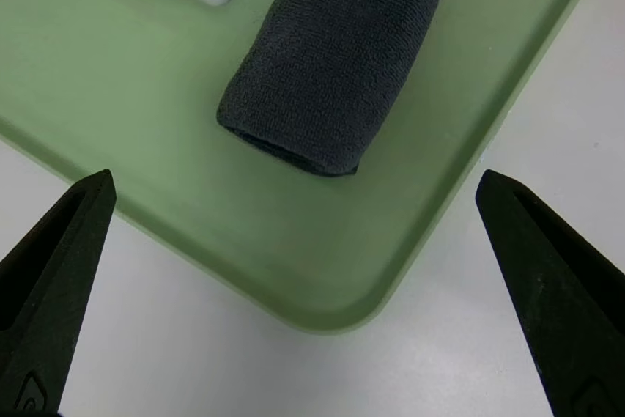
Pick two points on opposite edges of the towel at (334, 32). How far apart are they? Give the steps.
Real size ~ 6.2 cm
Endpoints: (274, 0), (409, 73)
Size in pixels = sqrt((409 - 274)**2 + (73 - 0)**2) = 153 px
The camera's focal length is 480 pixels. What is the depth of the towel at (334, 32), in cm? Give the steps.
Distance = focal length * real size / size in pixels = 480 * 6.2 / 153 = 19.5 cm
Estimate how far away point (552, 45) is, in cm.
21.0
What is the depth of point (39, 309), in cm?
7.7
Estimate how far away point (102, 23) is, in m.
0.256
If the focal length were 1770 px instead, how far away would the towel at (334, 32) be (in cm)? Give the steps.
Distance = focal length * real size / size in pixels = 1770 * 6.2 / 153 = 71.7 cm
